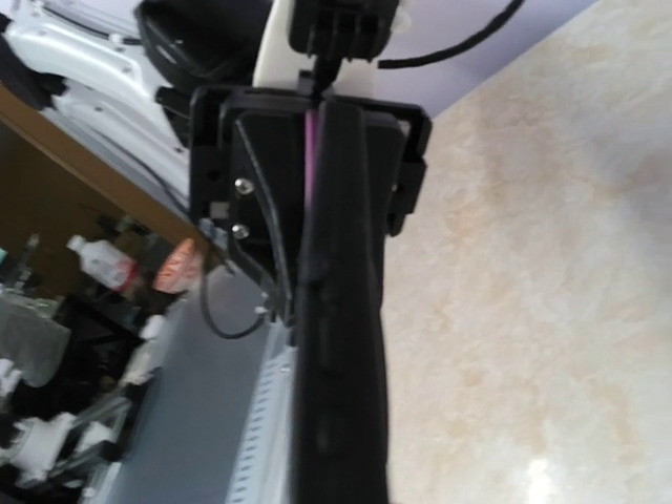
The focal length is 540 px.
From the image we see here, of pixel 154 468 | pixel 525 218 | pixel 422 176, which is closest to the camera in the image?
pixel 422 176

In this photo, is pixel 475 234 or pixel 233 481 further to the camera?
pixel 233 481

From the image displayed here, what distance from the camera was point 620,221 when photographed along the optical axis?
33.1cm

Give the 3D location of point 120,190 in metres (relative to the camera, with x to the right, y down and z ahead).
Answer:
(-0.692, -0.203, 1.688)

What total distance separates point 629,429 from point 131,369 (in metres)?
0.909

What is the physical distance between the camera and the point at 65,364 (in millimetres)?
2887

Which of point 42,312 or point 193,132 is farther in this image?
point 42,312

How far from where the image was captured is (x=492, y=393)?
33.2 cm

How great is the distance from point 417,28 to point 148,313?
0.751m

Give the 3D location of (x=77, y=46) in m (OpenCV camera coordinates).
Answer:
(-0.194, -0.157, 0.371)

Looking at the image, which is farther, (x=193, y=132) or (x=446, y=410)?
(x=446, y=410)

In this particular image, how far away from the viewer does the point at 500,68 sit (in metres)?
0.614

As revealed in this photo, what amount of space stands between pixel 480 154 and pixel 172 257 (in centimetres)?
68.9

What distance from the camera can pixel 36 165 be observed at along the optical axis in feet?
16.097

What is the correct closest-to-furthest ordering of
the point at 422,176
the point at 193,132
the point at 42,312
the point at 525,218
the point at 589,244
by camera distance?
the point at 193,132 < the point at 422,176 < the point at 589,244 < the point at 525,218 < the point at 42,312

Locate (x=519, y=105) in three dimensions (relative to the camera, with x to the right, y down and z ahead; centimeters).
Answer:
(19.0, -14.8, 51.4)

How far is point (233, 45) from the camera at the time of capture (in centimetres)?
25.6

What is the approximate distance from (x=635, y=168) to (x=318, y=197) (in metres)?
0.329

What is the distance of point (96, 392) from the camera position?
3158 mm

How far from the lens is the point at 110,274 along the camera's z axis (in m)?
0.987

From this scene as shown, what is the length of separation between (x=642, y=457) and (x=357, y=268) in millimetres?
231

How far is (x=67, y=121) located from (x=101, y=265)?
31.9 cm

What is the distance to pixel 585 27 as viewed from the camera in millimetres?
501
